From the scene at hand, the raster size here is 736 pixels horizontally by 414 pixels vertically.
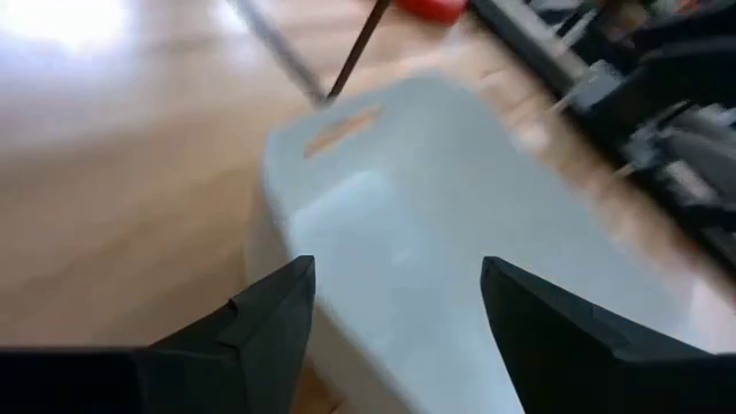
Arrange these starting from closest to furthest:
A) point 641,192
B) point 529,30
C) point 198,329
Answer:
point 198,329
point 641,192
point 529,30

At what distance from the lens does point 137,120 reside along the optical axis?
20.3 centimetres

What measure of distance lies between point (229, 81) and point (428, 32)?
0.266 meters

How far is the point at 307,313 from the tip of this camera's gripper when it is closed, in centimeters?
3.1

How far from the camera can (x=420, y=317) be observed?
214 millimetres

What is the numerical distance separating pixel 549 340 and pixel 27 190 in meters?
0.209

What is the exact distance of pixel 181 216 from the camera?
0.186 meters

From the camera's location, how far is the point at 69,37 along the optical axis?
0.693ft

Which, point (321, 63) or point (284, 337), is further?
point (321, 63)

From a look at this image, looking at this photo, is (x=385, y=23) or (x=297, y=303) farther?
(x=385, y=23)

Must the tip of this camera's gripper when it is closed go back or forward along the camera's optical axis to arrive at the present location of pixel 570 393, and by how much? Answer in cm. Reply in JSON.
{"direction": "back", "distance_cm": 4.3}

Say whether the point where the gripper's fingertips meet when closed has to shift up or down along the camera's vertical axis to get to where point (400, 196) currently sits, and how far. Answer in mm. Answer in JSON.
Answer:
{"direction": "up", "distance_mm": 29}

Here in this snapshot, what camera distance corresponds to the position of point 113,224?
0.170m

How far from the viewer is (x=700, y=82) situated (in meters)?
0.377

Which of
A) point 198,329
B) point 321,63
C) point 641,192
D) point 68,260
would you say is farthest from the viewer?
point 641,192

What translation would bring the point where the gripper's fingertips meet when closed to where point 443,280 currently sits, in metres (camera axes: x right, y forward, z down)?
(0.036, 0.125, 0.024)

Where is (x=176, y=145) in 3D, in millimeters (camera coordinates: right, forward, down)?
(-108, 205, -36)

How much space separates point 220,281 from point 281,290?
11.3 cm

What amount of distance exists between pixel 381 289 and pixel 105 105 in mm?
181

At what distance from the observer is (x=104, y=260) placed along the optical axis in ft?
0.528

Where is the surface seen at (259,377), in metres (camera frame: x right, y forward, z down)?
(-0.019, 0.063, 0.029)

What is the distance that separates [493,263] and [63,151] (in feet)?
0.661

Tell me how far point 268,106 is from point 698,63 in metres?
0.423

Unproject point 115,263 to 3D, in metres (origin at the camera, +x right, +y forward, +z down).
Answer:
(-0.112, 0.162, 0.023)

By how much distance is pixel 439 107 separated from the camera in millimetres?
251

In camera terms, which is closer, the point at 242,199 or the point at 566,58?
the point at 242,199

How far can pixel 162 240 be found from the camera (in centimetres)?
17.6
